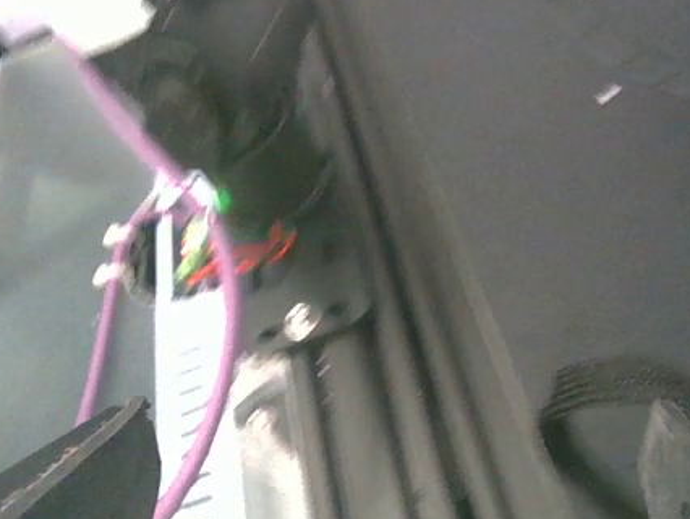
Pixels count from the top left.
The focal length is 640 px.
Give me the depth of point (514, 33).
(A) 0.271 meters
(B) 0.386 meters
(B) 0.386 meters
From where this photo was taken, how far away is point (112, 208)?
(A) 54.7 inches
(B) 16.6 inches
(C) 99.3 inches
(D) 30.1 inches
(B) 16.6 inches
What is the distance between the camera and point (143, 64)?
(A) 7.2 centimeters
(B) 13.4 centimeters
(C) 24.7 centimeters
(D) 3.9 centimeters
(C) 24.7 centimeters
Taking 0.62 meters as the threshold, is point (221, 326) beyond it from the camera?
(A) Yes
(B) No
(B) No
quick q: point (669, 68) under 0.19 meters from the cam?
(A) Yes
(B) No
(B) No
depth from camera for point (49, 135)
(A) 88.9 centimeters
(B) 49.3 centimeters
(B) 49.3 centimeters
